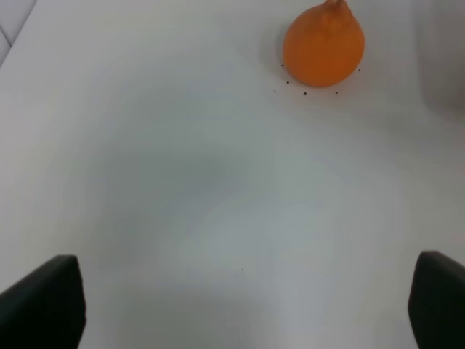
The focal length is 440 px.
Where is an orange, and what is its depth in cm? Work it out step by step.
Location: (322, 43)
Edge pixels: (286, 68), (359, 24)
Size in the image = sqrt((359 - 286)**2 + (68 - 24)**2) = 85 px
Real size ~ 8.3 cm
Depth = focal length * real size / size in the image = 440 * 8.3 / 85 = 43.0 cm
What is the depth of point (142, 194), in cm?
40.7
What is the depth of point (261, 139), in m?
0.44
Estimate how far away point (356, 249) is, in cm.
37.0
